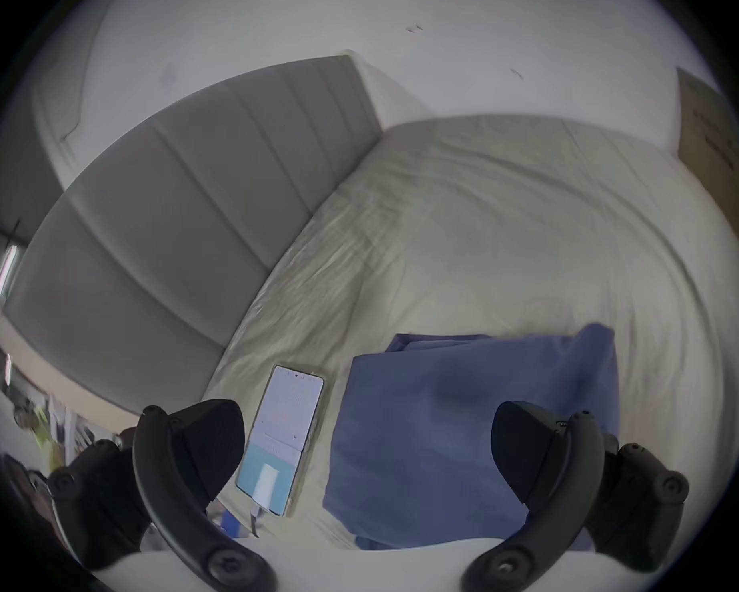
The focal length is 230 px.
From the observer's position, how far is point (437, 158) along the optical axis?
0.458m

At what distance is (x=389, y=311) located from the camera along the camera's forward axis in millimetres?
260

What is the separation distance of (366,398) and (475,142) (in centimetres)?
61.9

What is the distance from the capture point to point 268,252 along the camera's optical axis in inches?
15.03

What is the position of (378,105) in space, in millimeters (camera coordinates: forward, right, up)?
(734, 37, 798)

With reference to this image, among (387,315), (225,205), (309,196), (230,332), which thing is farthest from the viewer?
(309,196)

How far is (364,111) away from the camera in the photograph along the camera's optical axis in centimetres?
62.5

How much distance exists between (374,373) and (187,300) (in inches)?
10.78

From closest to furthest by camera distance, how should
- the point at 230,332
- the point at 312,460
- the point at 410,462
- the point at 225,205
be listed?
the point at 410,462, the point at 312,460, the point at 225,205, the point at 230,332

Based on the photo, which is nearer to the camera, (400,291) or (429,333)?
(429,333)

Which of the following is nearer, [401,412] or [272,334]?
[401,412]

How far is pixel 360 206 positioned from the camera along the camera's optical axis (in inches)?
16.83

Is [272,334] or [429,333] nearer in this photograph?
[429,333]

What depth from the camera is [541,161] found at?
0.332 m

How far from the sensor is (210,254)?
282 millimetres

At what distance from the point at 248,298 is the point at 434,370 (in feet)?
1.029

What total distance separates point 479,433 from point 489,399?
3.0 centimetres

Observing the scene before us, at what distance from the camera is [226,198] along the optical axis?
11.44 inches

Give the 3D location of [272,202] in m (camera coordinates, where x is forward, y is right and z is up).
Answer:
(0.373, -0.180, 0.173)

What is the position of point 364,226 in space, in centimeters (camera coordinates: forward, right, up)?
(37.9, -0.8, 11.9)

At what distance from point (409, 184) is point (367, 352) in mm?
343

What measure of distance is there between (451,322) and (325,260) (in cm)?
22.3

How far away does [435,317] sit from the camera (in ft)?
0.769
